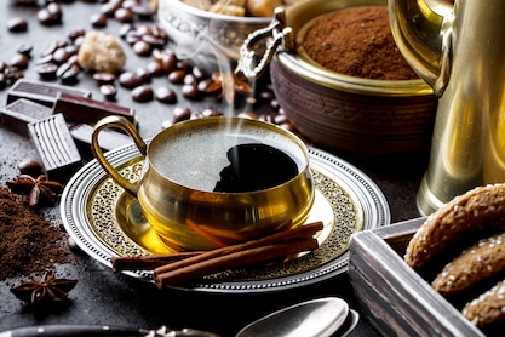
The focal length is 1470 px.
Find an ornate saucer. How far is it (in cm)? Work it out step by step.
Position in the image: (133, 235)
Edges: (63, 218), (388, 223)
Apparent span = √((388 − 63)² + (223 − 218)²) = 325 px
Physical span ≈ 14.6 cm
Distance from the camera = focal length × physical span / apparent span = 1470 × 14.6 / 325 = 66.0 cm
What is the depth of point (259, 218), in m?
0.63
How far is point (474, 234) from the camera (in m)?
0.59
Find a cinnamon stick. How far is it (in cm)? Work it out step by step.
Position in the image: (245, 245)
Edges: (154, 270), (323, 224)
Apparent span = √((323 − 154)² + (270 − 224)²) = 175 px
Physical span ≈ 7.6 cm
Distance from the camera = focal length × physical span / apparent span = 1470 × 7.6 / 175 = 63.8 cm
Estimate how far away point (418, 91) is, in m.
0.71
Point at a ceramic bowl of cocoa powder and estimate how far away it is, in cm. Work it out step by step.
Position in the image: (350, 78)
Edges: (294, 7), (408, 150)
Apparent span = √((408 − 294)² + (150 − 7)²) = 183 px
Physical span ≈ 9.1 cm
Distance from the camera = focal length × physical span / apparent span = 1470 × 9.1 / 183 = 73.1 cm
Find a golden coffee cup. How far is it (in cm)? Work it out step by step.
Position in the image: (216, 181)
Edges: (104, 169), (313, 190)
Apparent span = √((313 − 104)² + (190 − 169)²) = 210 px
Physical span ≈ 9.1 cm
Distance from the camera = focal length × physical span / apparent span = 1470 × 9.1 / 210 = 63.7 cm
